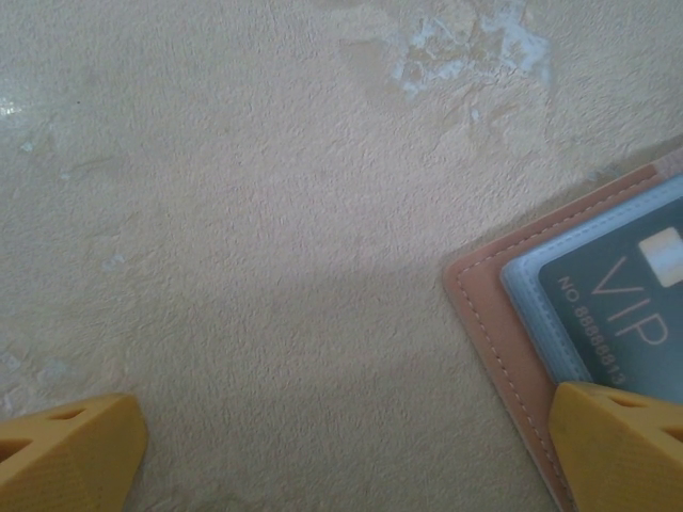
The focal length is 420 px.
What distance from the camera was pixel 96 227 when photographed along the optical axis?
10.0 centimetres

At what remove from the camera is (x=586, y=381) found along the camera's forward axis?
89 millimetres

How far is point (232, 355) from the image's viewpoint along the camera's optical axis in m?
0.098

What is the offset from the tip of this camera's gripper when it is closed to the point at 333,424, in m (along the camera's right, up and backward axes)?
(-0.002, -0.006, -0.003)

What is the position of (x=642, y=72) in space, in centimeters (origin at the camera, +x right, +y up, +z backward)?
(8.0, 4.7, -10.8)

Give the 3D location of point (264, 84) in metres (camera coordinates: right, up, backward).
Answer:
(-0.018, 0.043, -0.105)

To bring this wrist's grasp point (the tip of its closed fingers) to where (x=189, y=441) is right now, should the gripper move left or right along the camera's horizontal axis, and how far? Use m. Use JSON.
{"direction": "left", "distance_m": 0.035}

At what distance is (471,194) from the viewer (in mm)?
103

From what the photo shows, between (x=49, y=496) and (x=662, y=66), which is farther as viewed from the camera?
(x=662, y=66)

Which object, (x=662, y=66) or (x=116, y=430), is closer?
(x=116, y=430)

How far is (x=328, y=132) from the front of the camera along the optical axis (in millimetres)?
104

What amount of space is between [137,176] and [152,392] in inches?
2.04

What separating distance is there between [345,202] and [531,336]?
0.175 ft

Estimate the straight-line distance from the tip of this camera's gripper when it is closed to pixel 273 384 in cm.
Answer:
1.6

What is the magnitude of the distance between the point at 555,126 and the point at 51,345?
0.442 ft

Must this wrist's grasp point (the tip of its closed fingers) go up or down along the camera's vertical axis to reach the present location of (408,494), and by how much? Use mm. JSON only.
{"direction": "down", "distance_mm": 22}

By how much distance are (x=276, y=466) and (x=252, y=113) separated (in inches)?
3.34

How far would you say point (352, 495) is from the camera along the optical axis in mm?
95

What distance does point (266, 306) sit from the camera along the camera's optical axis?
99mm

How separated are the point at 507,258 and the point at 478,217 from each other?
0.012m

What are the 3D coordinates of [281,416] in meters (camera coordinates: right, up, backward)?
(-0.013, -0.038, -0.097)

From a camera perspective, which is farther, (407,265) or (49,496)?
(407,265)

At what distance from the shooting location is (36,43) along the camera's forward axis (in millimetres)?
104

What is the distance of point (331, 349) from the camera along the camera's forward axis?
98 mm

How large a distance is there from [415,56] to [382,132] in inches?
0.89
